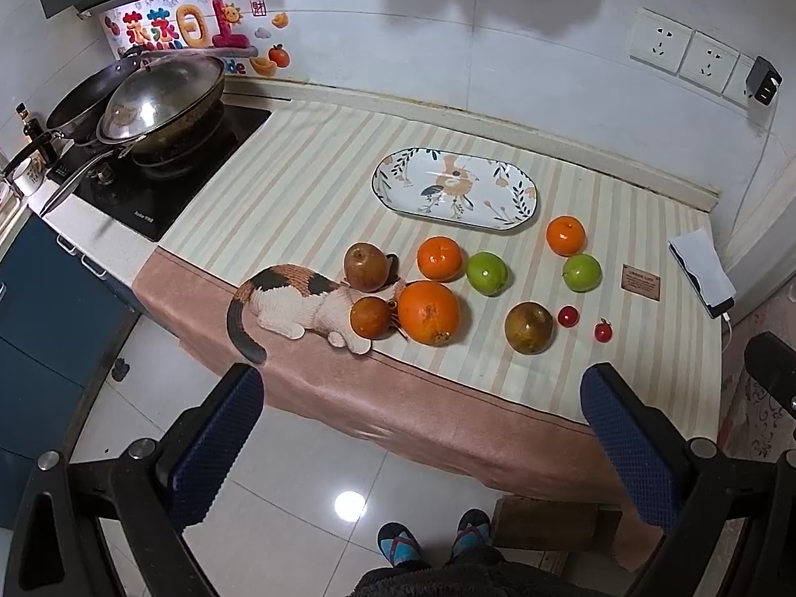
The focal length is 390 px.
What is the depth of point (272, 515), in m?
0.941
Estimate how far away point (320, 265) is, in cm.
57.1
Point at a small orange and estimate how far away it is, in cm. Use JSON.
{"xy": [440, 255], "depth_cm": 52.5}
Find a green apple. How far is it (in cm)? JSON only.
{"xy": [485, 269], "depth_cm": 51.3}
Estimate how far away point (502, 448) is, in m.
0.420
